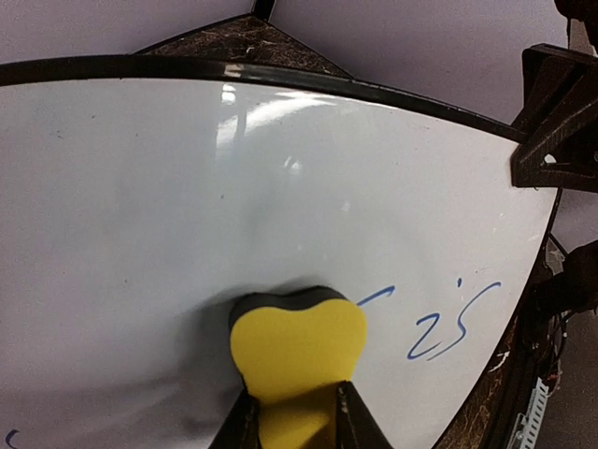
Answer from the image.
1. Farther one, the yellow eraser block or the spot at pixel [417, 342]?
The spot at pixel [417, 342].
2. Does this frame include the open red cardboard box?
No.
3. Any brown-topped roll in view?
No.
